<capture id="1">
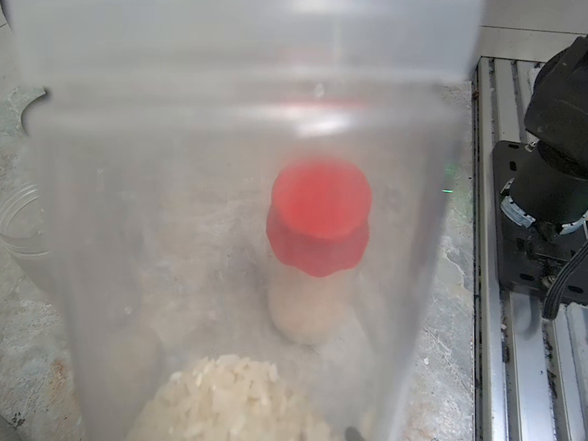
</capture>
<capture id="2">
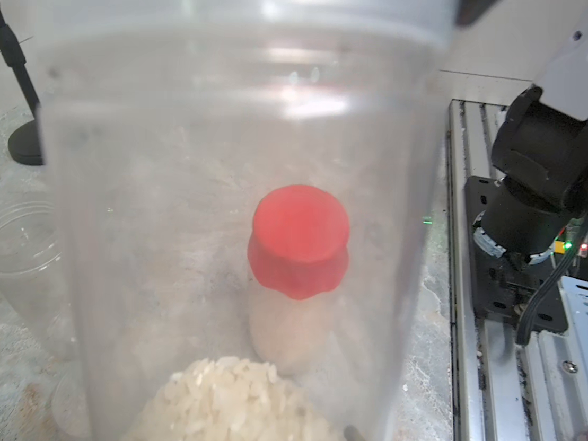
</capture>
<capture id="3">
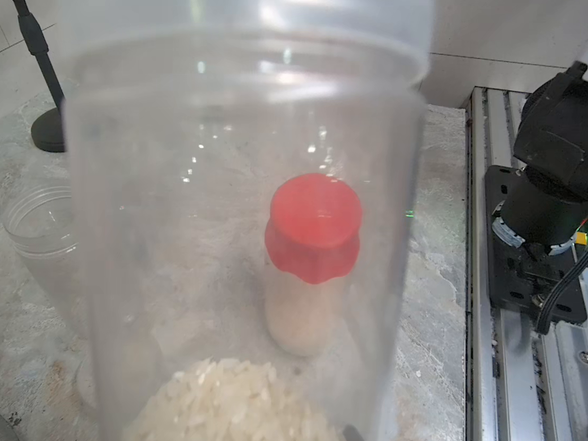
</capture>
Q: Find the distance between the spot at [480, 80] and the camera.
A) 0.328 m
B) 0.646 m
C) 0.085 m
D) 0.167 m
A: B) 0.646 m
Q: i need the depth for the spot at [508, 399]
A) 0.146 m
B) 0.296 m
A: B) 0.296 m
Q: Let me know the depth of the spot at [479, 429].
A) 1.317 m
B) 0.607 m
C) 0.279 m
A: C) 0.279 m
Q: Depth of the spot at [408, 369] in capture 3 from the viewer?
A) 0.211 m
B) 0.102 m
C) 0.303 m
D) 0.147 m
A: C) 0.303 m
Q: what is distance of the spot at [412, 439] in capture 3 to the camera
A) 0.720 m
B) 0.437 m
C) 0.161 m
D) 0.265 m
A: D) 0.265 m
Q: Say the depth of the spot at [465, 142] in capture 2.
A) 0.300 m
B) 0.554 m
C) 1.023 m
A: B) 0.554 m
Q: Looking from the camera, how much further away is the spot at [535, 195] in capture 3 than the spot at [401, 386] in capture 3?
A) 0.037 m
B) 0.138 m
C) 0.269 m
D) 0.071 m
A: D) 0.071 m
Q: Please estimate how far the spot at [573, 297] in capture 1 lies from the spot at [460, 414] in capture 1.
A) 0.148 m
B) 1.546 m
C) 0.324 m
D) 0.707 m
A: A) 0.148 m
